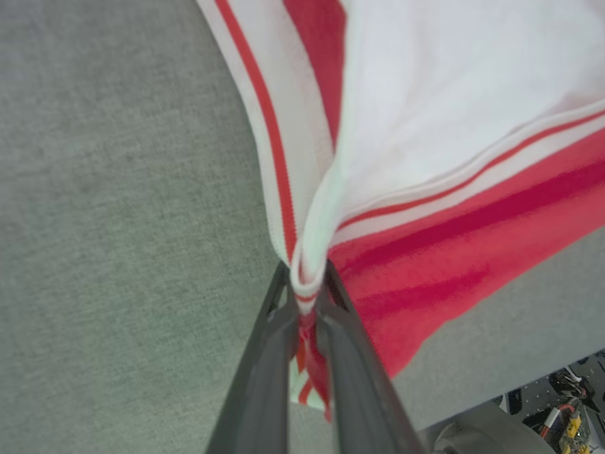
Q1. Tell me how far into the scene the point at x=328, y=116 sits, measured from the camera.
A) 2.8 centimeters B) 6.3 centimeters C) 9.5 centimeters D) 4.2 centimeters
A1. C

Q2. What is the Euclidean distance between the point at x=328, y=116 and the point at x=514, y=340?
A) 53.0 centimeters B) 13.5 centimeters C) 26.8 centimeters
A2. B

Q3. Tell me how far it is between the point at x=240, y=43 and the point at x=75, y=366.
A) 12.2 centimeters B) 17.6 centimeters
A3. A

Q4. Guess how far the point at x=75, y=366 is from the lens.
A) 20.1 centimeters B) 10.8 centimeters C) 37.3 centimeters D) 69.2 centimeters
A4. B

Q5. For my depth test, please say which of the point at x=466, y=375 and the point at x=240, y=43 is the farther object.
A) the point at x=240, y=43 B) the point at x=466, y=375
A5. B

